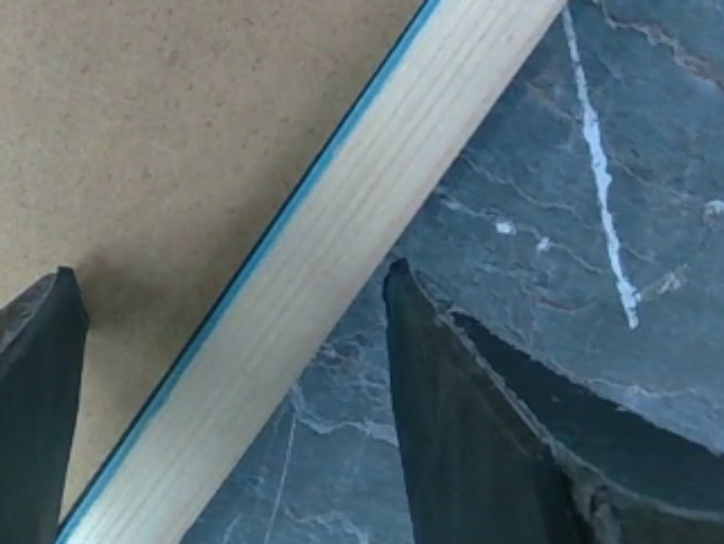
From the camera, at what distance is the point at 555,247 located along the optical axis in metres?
0.165

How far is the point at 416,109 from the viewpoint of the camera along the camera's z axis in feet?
0.466

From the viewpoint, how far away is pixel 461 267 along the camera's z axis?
165 millimetres

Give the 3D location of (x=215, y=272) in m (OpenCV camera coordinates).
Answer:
(-0.024, 0.000, 0.155)

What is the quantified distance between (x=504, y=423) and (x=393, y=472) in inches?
3.39

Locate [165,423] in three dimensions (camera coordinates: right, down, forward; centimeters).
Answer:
(-3.1, 2.3, 15.1)

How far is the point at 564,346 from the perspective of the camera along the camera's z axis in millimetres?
170

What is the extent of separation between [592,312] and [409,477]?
52 mm

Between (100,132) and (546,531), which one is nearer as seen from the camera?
(546,531)

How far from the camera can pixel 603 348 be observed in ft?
0.560

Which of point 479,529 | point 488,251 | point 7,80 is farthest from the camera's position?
point 488,251

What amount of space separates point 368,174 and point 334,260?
0.045 ft

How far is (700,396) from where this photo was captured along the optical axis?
0.175 metres

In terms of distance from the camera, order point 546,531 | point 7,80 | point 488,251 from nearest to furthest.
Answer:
point 546,531 → point 7,80 → point 488,251

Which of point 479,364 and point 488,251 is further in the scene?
point 488,251

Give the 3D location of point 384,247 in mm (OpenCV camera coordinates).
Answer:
(3, -4, 147)

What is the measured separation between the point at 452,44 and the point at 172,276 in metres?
0.056

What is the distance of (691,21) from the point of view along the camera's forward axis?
0.157 m

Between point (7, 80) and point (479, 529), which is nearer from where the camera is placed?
point (479, 529)

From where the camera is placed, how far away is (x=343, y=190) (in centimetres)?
14.4

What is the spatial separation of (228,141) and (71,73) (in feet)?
0.087

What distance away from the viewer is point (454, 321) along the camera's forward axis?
121 millimetres

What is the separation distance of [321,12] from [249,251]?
3.9cm
